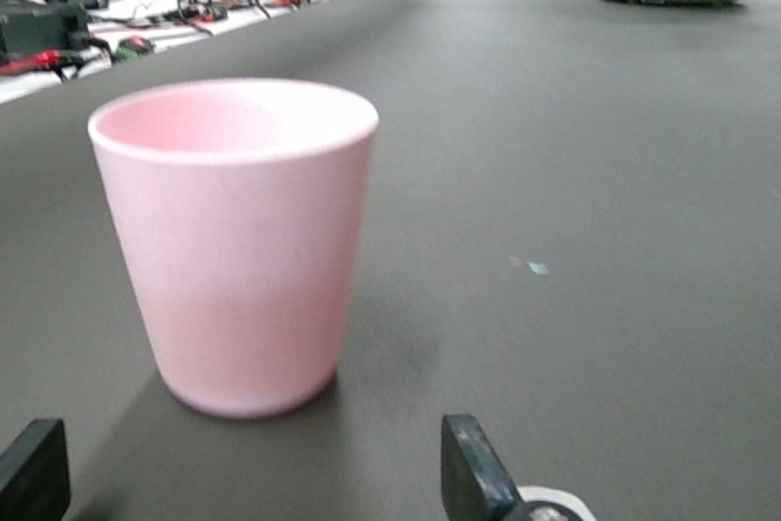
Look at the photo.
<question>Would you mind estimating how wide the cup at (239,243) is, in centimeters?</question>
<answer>6.3 centimetres</answer>
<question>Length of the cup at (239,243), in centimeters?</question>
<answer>10.3 centimetres</answer>
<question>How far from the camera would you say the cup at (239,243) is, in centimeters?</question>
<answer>15.3 centimetres</answer>
